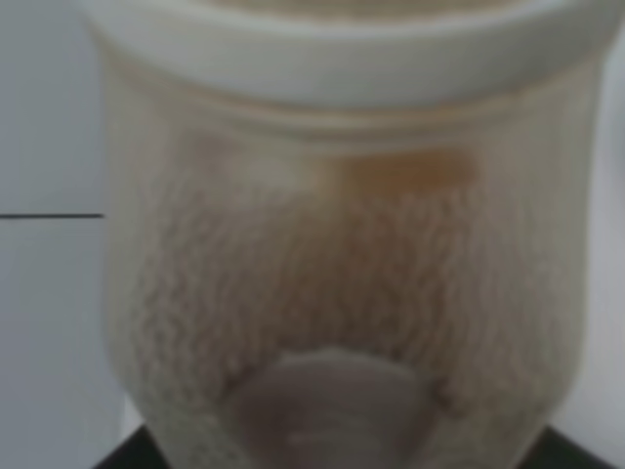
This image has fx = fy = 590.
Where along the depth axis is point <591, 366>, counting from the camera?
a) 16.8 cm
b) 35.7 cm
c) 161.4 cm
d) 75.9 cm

a)

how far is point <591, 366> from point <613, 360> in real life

0.7 cm

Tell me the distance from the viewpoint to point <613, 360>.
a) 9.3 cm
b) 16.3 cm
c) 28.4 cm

b)

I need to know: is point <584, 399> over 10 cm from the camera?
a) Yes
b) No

a)

